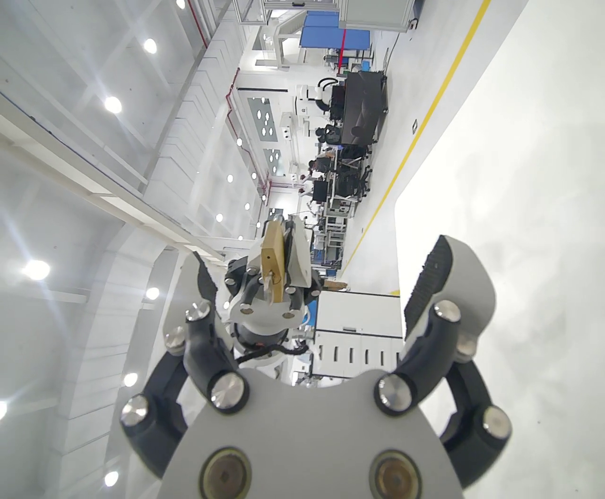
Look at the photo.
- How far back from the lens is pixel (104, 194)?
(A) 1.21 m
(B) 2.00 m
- (B)
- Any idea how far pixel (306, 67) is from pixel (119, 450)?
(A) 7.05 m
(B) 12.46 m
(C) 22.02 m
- (A)
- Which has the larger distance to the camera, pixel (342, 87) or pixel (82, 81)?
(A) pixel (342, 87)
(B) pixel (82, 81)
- (A)
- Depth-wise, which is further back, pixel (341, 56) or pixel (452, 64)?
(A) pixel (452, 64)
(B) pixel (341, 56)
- (B)
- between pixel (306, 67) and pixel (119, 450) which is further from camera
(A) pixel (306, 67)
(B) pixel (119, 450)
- (A)
